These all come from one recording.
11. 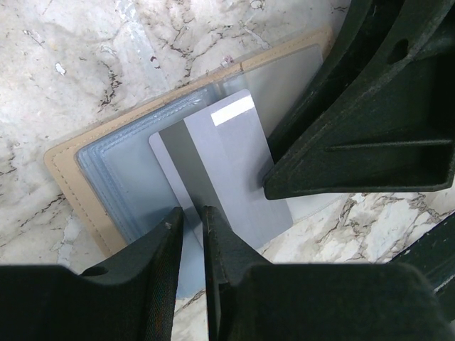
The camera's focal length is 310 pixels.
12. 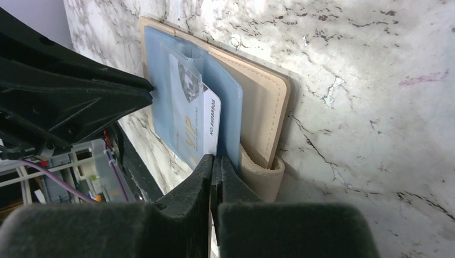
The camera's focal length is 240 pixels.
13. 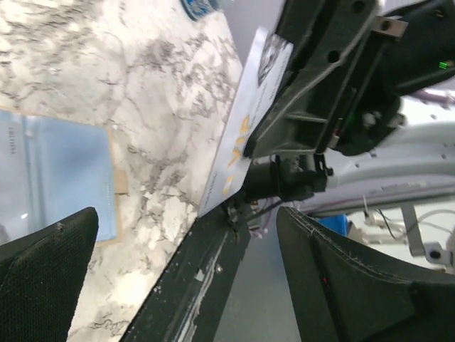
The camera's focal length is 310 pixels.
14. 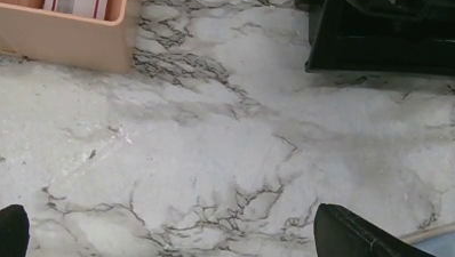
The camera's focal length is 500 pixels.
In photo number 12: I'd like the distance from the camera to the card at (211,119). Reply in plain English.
Seen from the camera, the card at (211,119) lies at a depth of 5.4 in.

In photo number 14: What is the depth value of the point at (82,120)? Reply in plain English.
The camera is separated from the point at (82,120) by 11.9 in.

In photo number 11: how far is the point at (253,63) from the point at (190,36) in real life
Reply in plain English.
distance from the point at (190,36) to the point at (253,63) is roughly 1.4 in

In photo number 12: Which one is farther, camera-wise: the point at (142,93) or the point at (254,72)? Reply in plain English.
Given the point at (142,93) and the point at (254,72), the farther one from the lens is the point at (142,93).

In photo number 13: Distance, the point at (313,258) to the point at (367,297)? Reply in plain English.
The 3D distance between the point at (313,258) and the point at (367,297) comes to 1.3 in.

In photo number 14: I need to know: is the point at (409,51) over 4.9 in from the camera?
Yep.

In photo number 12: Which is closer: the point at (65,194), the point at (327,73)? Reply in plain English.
Of the point at (65,194) and the point at (327,73), the camera is closer to the point at (327,73).

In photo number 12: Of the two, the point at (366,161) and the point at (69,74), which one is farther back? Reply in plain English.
In terms of distance to the camera, between the point at (366,161) and the point at (69,74) the larger belongs to the point at (69,74).

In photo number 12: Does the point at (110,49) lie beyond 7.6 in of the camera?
Yep.

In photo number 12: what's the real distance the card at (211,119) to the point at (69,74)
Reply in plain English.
The direct distance between the card at (211,119) and the point at (69,74) works out to 4.9 in.

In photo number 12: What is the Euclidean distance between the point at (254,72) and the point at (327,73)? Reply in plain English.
The point at (254,72) and the point at (327,73) are 1.4 in apart.

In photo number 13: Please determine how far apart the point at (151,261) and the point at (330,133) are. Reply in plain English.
In the real scene, the point at (151,261) and the point at (330,133) are separated by 8.2 in, point to point.

